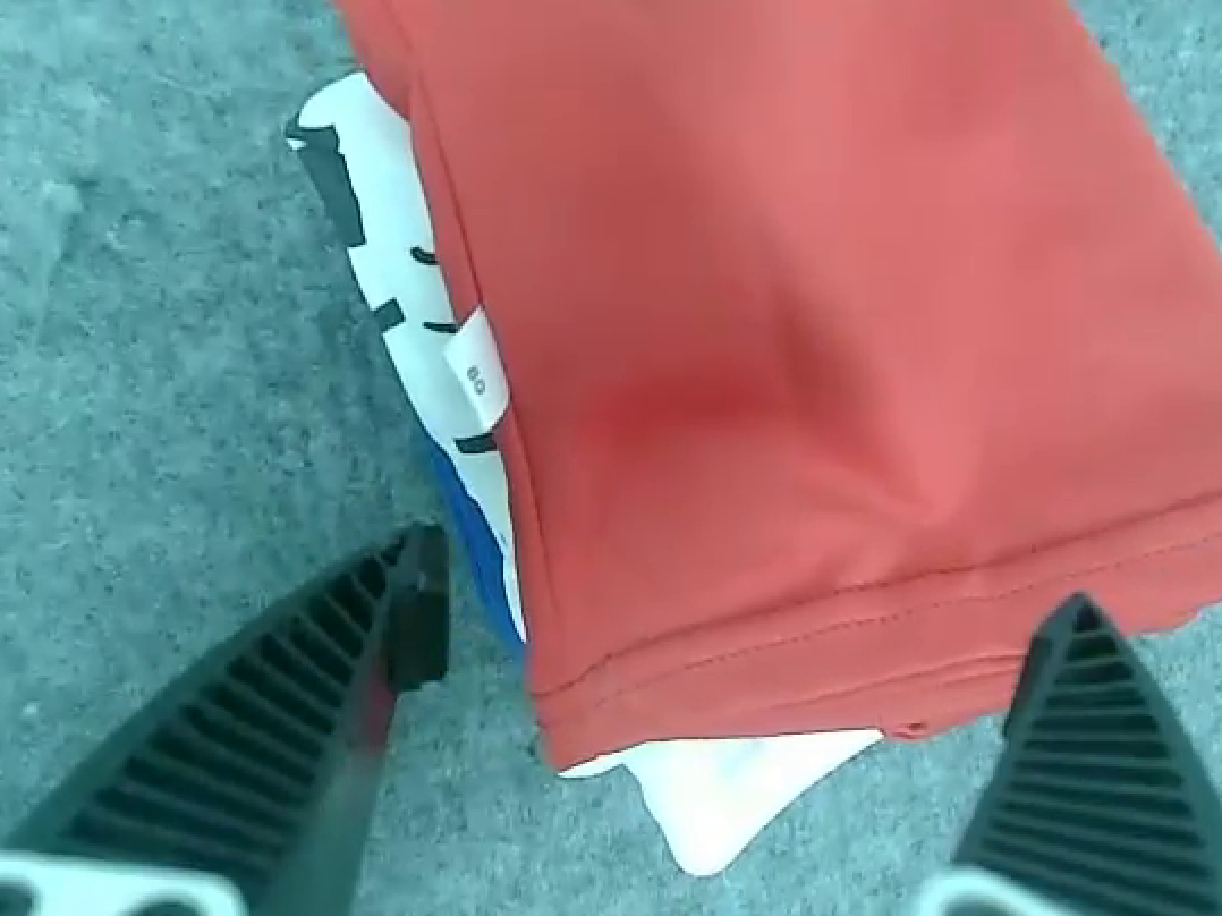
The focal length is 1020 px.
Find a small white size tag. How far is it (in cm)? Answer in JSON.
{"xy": [470, 354], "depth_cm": 17.4}
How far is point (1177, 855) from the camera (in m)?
0.080
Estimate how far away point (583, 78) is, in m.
0.181
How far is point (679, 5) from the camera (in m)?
0.189
